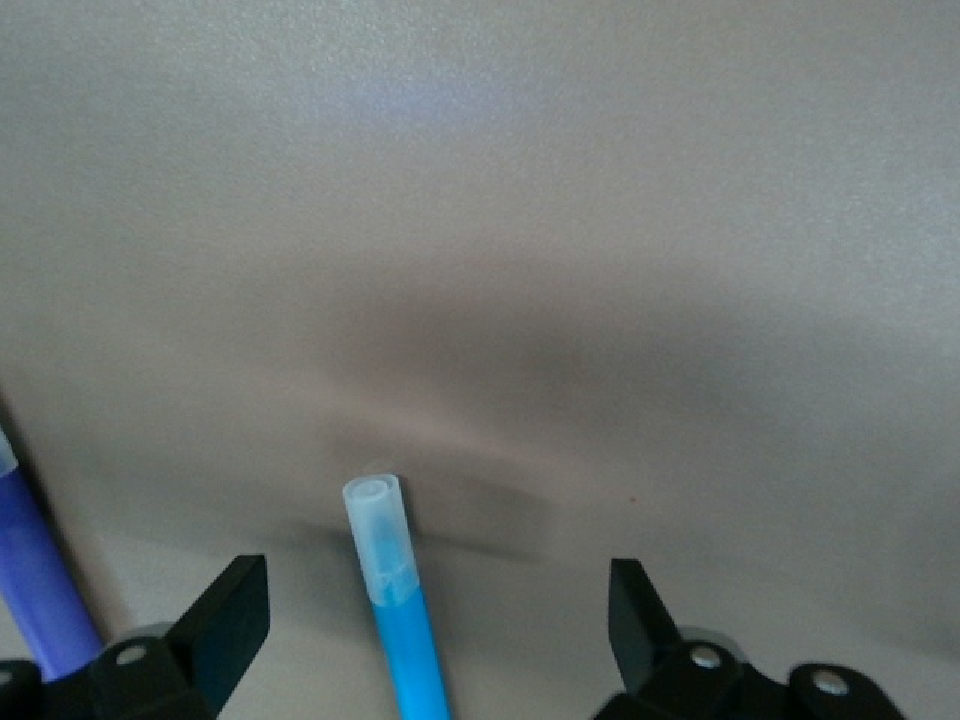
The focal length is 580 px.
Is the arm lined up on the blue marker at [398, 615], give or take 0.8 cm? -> No
